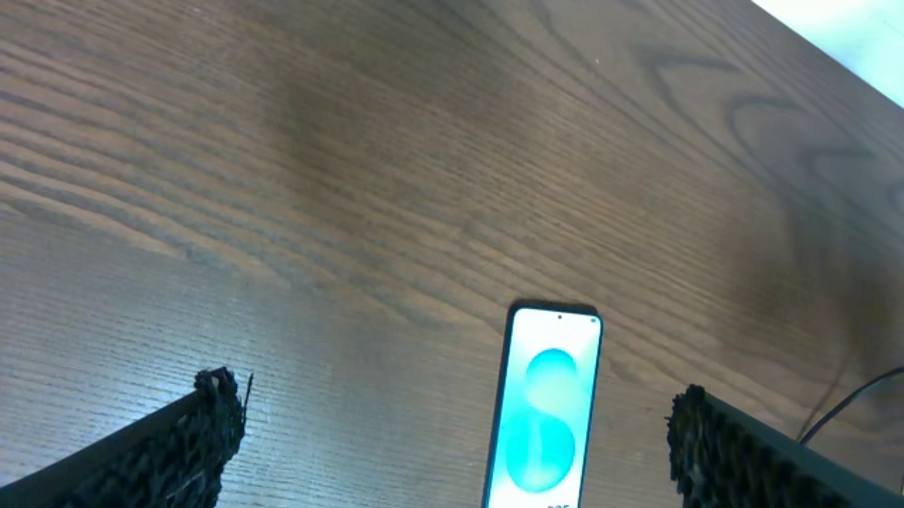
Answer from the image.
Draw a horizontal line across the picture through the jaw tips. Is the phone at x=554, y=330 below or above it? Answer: Above
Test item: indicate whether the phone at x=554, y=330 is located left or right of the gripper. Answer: Right
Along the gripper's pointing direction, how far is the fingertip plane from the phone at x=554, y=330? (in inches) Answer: Approximately 7.7 inches
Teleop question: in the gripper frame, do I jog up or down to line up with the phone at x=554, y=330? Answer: Down
